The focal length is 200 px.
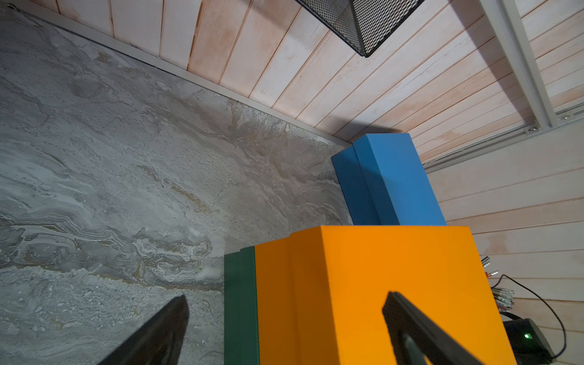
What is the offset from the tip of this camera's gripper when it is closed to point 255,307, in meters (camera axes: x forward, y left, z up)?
(0.132, 0.035, -0.076)

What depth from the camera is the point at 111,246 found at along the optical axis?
264 millimetres

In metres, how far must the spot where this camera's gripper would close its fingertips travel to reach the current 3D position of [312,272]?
0.064

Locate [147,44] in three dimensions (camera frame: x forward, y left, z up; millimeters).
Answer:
(362, 247, 234)

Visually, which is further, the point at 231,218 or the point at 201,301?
the point at 231,218

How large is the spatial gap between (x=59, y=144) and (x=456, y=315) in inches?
20.40

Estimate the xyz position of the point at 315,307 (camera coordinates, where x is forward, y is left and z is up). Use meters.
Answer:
(0.150, -0.020, -0.083)

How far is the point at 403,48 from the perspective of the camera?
407mm

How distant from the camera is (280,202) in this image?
426mm

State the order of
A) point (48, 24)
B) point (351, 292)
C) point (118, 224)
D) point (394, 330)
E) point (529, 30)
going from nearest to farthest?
point (394, 330), point (351, 292), point (118, 224), point (48, 24), point (529, 30)

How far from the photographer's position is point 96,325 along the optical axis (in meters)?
0.237

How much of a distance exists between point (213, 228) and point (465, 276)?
0.365 meters

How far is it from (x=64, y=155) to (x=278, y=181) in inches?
12.70

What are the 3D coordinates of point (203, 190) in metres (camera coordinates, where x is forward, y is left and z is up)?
(0.348, 0.144, -0.008)

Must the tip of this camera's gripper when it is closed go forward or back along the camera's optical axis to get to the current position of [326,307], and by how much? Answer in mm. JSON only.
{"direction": "forward", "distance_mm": 46}

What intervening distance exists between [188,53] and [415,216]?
580 millimetres

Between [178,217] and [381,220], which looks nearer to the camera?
[178,217]

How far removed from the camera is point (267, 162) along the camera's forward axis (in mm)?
438

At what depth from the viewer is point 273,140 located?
465mm

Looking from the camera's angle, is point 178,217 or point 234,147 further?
point 234,147

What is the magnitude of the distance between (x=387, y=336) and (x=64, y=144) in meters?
0.417

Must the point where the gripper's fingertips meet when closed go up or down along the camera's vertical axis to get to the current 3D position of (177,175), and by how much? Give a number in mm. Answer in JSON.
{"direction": "up", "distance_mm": 67}

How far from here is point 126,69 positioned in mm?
338

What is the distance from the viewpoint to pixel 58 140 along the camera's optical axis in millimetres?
266

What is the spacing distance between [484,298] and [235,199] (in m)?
0.398

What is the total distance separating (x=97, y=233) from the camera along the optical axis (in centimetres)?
26.0

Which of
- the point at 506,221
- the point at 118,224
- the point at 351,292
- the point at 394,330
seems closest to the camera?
the point at 394,330
